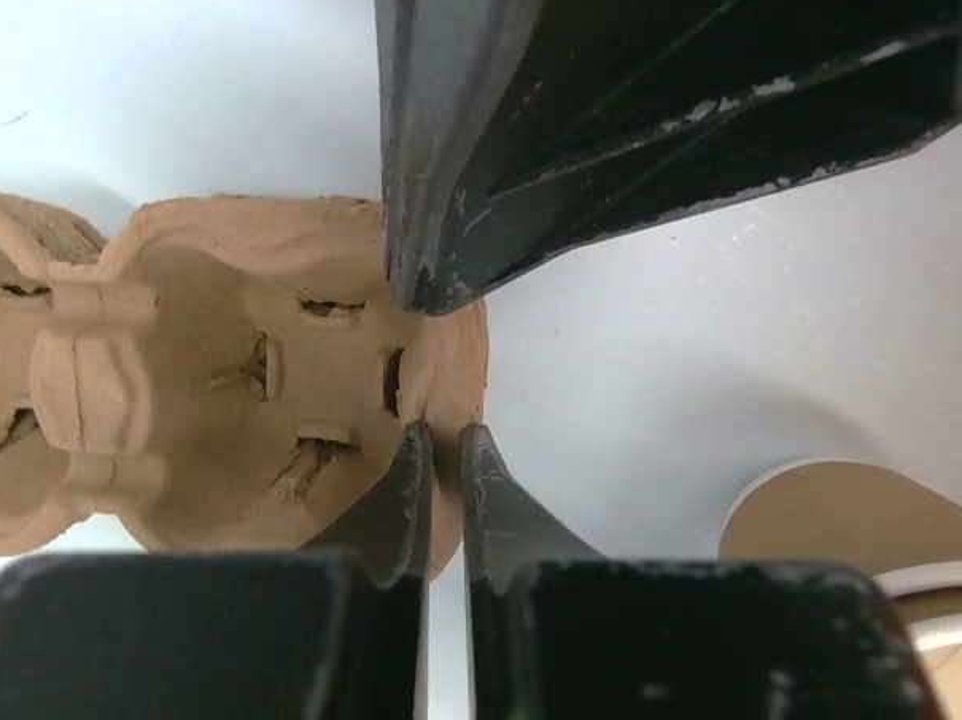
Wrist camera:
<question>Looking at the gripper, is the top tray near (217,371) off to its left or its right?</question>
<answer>left</answer>
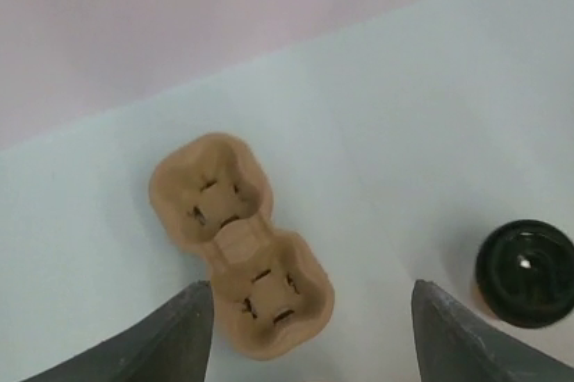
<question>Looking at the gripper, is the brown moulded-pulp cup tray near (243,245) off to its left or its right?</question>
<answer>left</answer>
